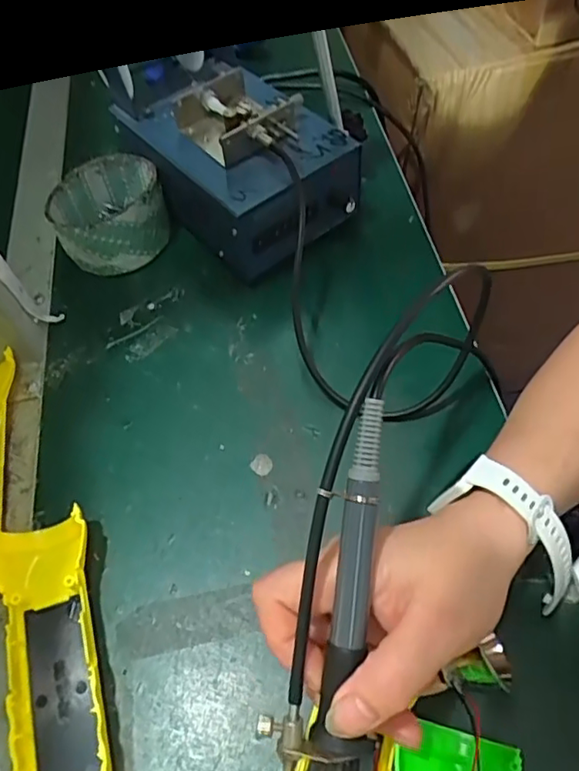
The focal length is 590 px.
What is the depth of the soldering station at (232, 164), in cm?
46.6
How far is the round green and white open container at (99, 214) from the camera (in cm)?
46.7
